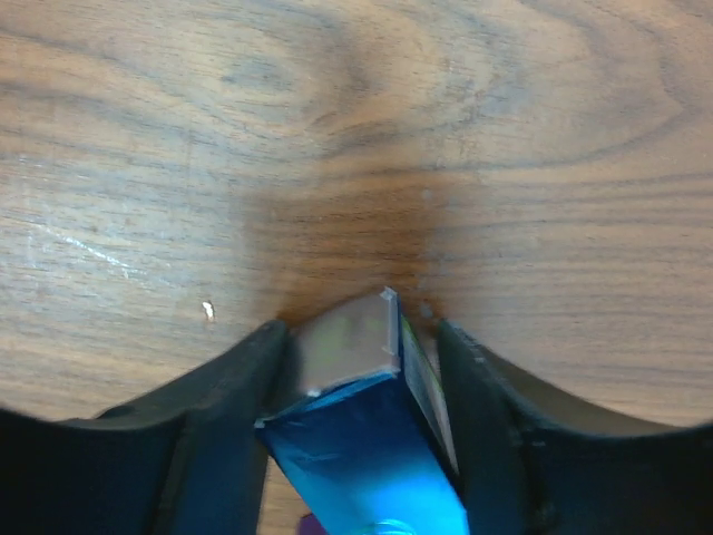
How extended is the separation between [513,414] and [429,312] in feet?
0.254

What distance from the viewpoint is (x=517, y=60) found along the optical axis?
12.3 cm

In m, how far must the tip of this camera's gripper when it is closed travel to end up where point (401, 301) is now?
0.016

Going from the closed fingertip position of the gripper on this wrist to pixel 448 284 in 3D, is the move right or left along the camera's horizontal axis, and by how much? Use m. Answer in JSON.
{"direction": "right", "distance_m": 0.029}

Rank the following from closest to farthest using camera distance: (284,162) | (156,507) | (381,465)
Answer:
1. (156,507)
2. (381,465)
3. (284,162)

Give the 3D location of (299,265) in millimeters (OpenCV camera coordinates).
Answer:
(-22, -3, 145)

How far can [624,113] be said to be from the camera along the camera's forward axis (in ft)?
0.424

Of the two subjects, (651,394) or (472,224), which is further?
(651,394)

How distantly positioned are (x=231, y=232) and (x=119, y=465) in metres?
0.099

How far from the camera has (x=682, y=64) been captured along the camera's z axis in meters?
0.125

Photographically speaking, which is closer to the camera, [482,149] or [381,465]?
[381,465]

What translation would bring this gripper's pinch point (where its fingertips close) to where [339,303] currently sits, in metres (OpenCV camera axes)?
(-0.008, -0.008, 0.001)

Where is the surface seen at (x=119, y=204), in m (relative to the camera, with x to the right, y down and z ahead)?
(-0.077, -0.022, 0.136)

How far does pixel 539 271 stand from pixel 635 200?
0.037m

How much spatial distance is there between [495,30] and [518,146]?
3.3 centimetres

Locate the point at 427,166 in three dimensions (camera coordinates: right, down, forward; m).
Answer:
(0.019, -0.033, 0.134)

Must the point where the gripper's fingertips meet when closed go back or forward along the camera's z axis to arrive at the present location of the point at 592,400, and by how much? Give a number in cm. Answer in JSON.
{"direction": "forward", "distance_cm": 1.9}

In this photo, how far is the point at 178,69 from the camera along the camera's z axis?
0.122 metres

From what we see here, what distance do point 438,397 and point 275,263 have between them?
68 mm

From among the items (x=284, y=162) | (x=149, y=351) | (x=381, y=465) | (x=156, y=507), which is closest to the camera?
(x=156, y=507)

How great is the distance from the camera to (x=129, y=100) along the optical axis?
4.93 inches

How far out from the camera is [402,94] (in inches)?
4.97

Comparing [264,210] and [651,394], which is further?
[651,394]

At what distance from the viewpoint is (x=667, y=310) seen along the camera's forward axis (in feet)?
0.506

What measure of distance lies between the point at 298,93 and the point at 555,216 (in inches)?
3.49

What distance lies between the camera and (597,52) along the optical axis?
0.123 m

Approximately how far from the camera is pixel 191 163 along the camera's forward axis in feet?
0.433
